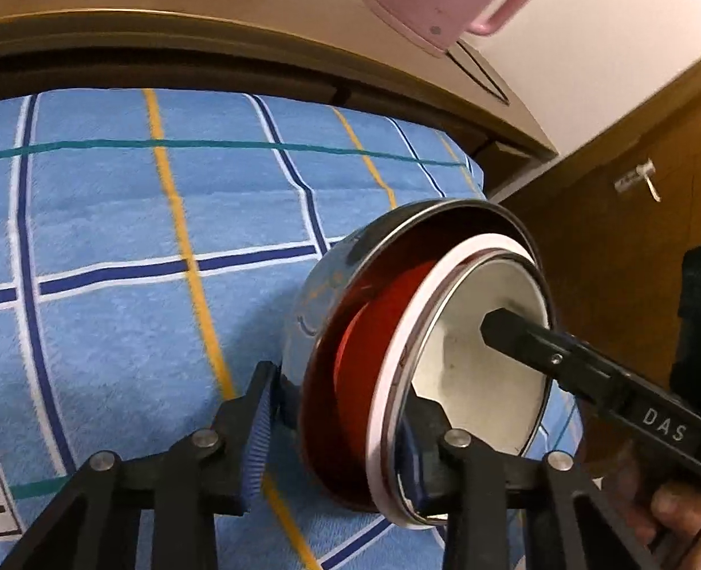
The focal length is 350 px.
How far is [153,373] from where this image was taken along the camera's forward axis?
124mm

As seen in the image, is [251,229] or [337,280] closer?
[337,280]

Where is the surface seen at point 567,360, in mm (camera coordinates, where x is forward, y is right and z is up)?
(129, 94, -32)

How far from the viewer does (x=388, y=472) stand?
0.091m

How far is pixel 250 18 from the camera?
195 mm

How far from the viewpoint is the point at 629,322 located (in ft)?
2.756

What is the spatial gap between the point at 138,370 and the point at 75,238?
0.216 ft

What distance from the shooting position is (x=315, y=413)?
3.94 inches

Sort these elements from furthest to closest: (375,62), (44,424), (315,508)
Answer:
(375,62), (315,508), (44,424)

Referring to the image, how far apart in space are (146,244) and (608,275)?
3.789 feet

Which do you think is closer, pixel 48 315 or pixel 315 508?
pixel 48 315

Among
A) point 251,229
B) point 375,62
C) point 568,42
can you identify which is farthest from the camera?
point 568,42

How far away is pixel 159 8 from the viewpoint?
14.7cm

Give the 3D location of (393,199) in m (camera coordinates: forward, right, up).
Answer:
(0.266, 0.034, 0.066)

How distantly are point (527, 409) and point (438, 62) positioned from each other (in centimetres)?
46.7

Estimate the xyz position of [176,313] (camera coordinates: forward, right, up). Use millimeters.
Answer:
(140, -75, -12)

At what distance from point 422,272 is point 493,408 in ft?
0.319

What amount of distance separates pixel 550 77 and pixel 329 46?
80.5 cm

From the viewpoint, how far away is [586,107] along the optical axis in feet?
2.164

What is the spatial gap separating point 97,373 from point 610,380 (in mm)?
196

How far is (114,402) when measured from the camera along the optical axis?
11.0 centimetres

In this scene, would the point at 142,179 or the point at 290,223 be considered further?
the point at 290,223

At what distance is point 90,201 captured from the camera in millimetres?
128
